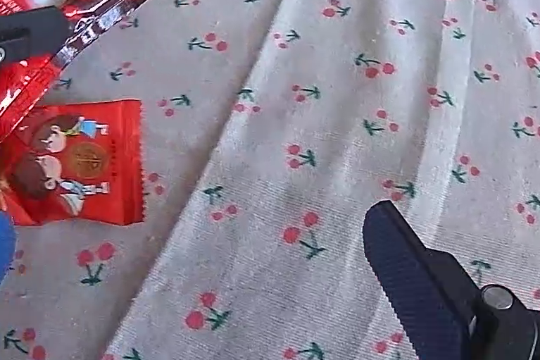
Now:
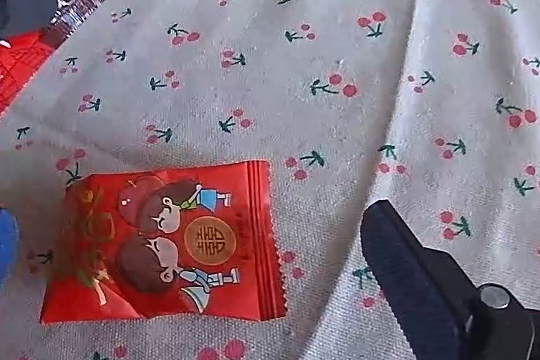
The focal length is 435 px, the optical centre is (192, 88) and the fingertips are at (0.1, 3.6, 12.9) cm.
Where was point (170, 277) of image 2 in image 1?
[52, 186]
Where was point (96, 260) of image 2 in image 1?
out of view
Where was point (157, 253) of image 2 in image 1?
[44, 167]
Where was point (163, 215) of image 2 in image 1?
[51, 138]
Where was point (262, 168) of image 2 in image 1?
[135, 105]
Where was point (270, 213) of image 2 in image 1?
[139, 141]
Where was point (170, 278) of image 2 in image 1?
[52, 186]
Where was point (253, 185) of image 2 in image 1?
[127, 119]
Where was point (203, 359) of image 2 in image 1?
[81, 259]
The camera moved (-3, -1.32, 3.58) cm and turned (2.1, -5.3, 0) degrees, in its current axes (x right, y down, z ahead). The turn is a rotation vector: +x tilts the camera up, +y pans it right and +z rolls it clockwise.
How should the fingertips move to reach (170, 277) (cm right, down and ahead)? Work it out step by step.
Same point in image 1: (52, 186)
Lens distortion: too large to triangulate
Depth by eye ≈ 11.5 cm
Right of the camera ≈ -0.6 cm
Down from the camera ≈ 5.4 cm
From the fingertips = (right, down, depth) − fingertips = (-0.6, 5.4, 11.5) − (0.1, 3.6, 12.9) = (-0.7, 1.8, -1.4) cm
Between the fingers? maybe
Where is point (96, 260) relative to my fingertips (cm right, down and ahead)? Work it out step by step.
Same point in image 1: out of view, so can't triangulate
Depth by eye ≈ 12.0 cm
Right of the camera ≈ -2.9 cm
Down from the camera ≈ 5.1 cm
From the fingertips = (right, down, depth) − fingertips = (-2.9, 5.1, 12.0) − (0.1, 3.6, 12.9) = (-3.0, 1.5, -0.9) cm
Between the fingers? maybe
